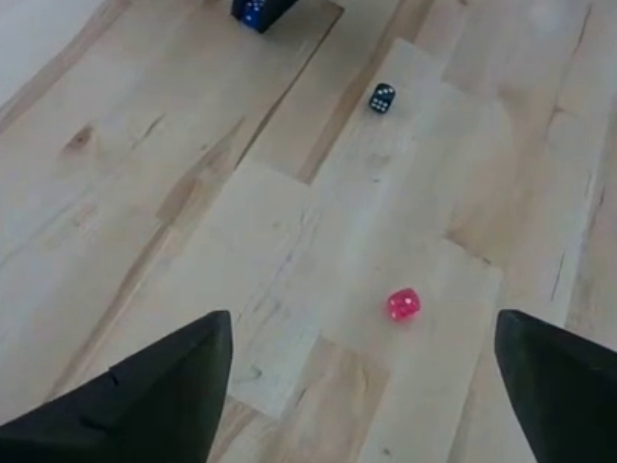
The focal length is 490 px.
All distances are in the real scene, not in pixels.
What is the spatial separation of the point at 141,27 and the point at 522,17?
1.005ft

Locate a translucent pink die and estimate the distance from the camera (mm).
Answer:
[403, 305], 263 mm

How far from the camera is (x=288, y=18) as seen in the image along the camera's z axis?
1.163 ft

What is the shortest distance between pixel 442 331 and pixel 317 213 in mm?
99

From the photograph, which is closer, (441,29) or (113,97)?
(113,97)

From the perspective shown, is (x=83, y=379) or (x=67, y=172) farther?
(x=67, y=172)

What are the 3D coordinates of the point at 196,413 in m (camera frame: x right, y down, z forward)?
(-0.019, 0.032, 0.084)

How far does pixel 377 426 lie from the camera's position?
0.245m

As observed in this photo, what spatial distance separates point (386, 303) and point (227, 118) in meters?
0.150

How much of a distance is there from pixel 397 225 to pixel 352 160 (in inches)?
2.01

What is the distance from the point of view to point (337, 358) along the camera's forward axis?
256mm

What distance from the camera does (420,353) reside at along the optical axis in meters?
0.265

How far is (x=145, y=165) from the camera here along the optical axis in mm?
283

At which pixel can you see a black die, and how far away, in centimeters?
[380,98], 32.5 centimeters

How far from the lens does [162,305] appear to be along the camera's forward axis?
0.251 m

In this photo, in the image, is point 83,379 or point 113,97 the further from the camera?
point 113,97

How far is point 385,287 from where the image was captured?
0.914ft

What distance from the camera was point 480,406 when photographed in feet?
0.850

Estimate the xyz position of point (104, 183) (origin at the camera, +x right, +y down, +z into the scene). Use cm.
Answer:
(-11.2, -2.7, 27.4)
